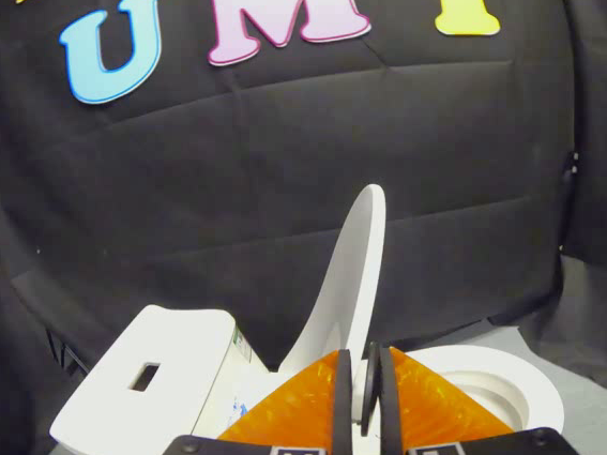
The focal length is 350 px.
Out of the bowl at (513,390) and point (89,179), closest to the camera is the bowl at (513,390).
Point (89,179) and point (236,374) sit about 66.6 centimeters from each other.
In camera coordinates, point (312,415) has a depth of 9.0 centimeters.
From where the picture was taken, the tank at (149,395) is about 35.7 centimeters away.
Measured point to point, the bowl at (513,390) and the tank at (149,395) are 48.9 centimeters apart.
